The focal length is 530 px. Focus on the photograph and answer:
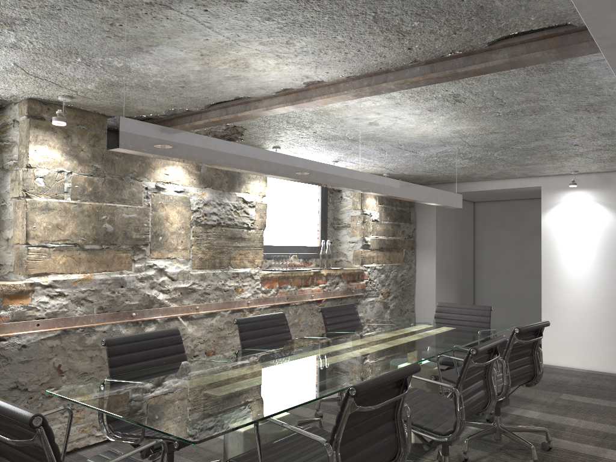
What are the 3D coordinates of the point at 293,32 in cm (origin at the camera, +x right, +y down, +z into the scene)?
(-6, -80, 214)

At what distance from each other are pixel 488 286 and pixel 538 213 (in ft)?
4.17

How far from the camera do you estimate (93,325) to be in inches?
132

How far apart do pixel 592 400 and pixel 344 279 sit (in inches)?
99.1

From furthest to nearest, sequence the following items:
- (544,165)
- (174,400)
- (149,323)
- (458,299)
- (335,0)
(458,299), (544,165), (149,323), (174,400), (335,0)

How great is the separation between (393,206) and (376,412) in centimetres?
476

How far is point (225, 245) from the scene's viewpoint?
14.3 ft

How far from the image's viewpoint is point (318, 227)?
602 centimetres

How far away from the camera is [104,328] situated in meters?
3.48

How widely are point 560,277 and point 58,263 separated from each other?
16.9ft

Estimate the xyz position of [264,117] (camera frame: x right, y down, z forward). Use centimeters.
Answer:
(-29, -75, 354)

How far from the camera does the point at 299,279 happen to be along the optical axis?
16.7 feet

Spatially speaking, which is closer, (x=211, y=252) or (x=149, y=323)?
(x=149, y=323)

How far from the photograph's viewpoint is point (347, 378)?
2.38 meters

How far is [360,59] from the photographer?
244 centimetres

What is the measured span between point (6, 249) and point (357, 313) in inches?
101

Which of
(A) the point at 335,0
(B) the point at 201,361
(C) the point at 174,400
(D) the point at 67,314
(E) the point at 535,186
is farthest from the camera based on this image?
(E) the point at 535,186

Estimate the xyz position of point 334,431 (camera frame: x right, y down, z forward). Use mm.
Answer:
(89, 667, 1779)

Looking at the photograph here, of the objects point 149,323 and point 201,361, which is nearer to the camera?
point 201,361

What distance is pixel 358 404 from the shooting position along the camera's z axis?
6.14 feet

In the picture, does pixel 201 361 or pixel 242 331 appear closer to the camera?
pixel 201 361

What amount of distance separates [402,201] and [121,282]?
4119 mm

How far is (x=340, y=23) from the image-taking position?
2050 mm
